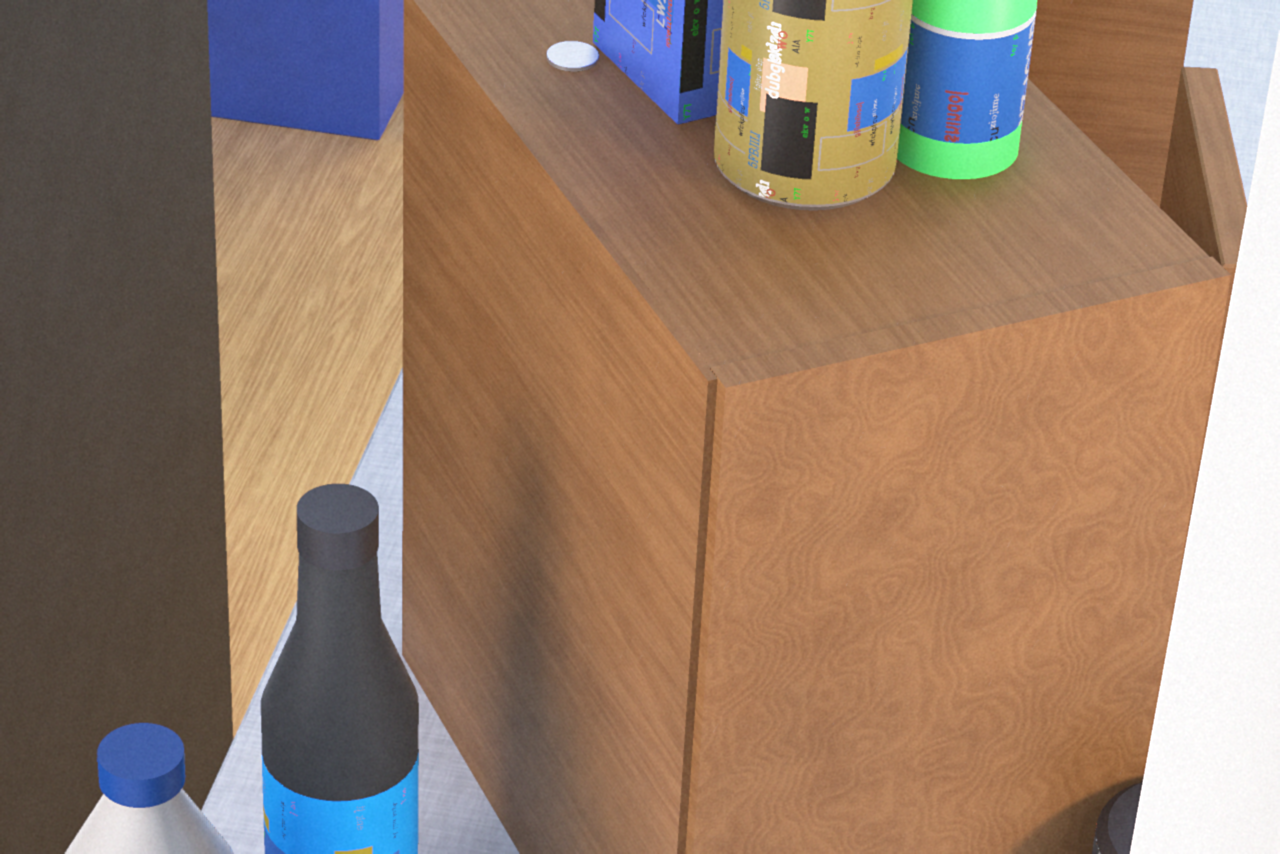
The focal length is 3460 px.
Which lies at the greater depth: the bottle at (339,698) or point (224,227)?
(1) the bottle at (339,698) (2) point (224,227)
=> (2) point (224,227)
Quick one: depth of the coin at (572,56)?
(1) 1.31 metres (2) 0.63 metres
=> (1) 1.31 metres
Of point (213,760) and point (333,581), is the latter farther from the camera?
(1) Yes (2) No
=> (2) No
From the camera, how far is point (856,495)?
(1) 2.19 metres (2) 1.20 metres
=> (2) 1.20 metres
